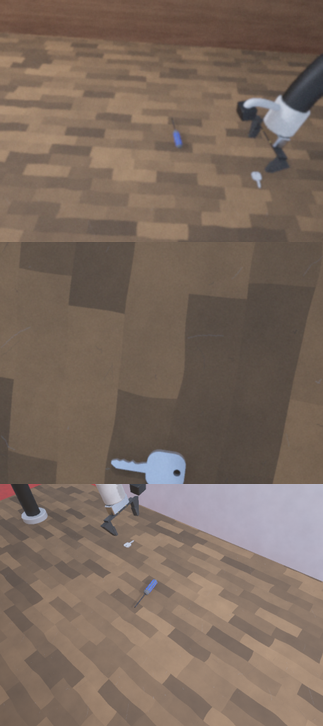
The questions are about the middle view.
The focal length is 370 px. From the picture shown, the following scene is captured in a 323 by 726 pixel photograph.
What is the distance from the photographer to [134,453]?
0.684 feet

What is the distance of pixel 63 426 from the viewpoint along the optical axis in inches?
8.27

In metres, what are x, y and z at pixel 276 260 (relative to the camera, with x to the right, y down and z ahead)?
(0.057, -0.051, 0.189)

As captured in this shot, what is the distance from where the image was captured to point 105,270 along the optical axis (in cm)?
19.7

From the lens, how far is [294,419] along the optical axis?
0.198 meters

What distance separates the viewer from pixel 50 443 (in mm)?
212

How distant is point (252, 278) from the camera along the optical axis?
191 mm

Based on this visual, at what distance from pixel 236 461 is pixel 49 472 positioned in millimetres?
107

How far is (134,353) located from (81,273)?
5.1 centimetres

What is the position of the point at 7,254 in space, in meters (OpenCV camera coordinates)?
(-0.084, -0.059, 0.200)

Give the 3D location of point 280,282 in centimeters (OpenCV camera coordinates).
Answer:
(6.0, -4.0, 19.0)

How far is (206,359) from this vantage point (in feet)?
0.650

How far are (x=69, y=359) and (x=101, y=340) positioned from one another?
21 millimetres

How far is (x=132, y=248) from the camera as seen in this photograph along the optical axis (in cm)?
19.4

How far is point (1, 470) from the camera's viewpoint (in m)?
0.217
